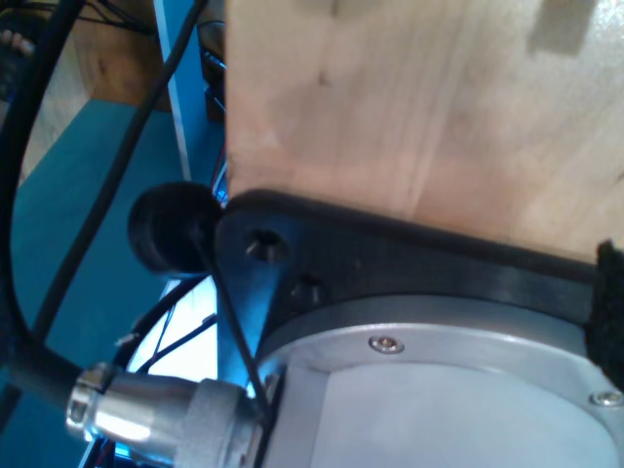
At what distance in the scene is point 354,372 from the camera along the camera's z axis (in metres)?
0.150

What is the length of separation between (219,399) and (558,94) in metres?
0.103

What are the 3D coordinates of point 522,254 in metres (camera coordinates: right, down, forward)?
(0.045, 0.004, 0.128)

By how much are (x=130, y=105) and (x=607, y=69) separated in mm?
1160

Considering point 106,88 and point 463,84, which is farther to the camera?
point 106,88

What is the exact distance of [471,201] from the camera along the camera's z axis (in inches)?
4.81

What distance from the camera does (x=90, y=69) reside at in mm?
1115

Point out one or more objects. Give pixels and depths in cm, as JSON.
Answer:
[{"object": "pale wooden board", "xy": [409, 107], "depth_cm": 10.9}, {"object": "black bracket", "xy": [389, 263], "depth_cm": 13.3}]

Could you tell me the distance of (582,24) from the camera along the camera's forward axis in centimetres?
9.2

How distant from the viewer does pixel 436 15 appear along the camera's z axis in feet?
0.313

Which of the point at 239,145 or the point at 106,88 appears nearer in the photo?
the point at 239,145

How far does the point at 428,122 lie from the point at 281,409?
86 millimetres

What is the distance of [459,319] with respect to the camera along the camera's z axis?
132 millimetres

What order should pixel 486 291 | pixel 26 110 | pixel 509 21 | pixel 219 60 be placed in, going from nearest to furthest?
pixel 509 21 < pixel 486 291 < pixel 26 110 < pixel 219 60

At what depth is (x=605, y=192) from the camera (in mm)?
114

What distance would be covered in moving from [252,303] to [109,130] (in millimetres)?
1087

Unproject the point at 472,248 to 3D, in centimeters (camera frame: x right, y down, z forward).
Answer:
(3.5, 0.2, 12.8)

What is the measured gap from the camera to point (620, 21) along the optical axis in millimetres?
90
